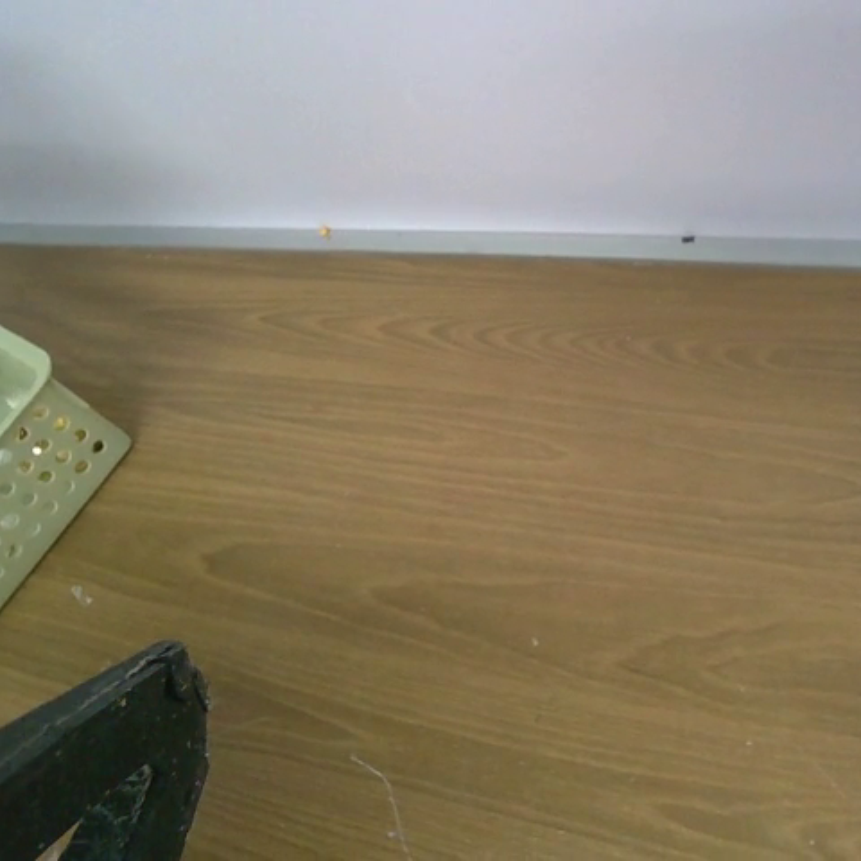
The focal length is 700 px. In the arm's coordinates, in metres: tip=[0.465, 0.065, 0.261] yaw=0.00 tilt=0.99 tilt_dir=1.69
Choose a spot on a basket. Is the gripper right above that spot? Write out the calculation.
Basket: at (38, 452)
Spot straight below the gripper: (645, 781)
Offset right in the image ≈ -0.324 m
Offset up in the image ≈ 0.170 m
Image right, in the arm's axes = (cos(yaw), sin(yaw)) = (cos(0.00), sin(0.00)) = (1.000, 0.000)
Image up, in the arm's axes = (-sin(yaw), cos(yaw)) = (0.000, 1.000)
Move = offset right × image right + offset up × image up = -0.324 × (1.000, 0.000) + 0.170 × (0.000, 1.000) = (-0.324, 0.170) m
Target = tip + move = (0.465, 0.065) + (-0.324, 0.170) = (0.141, 0.235) m
Length of the move = √((-0.324)² + 0.170²) = 0.366 m
Lined up (within 0.02 m)? 0.366 ≥ 0.02, so no
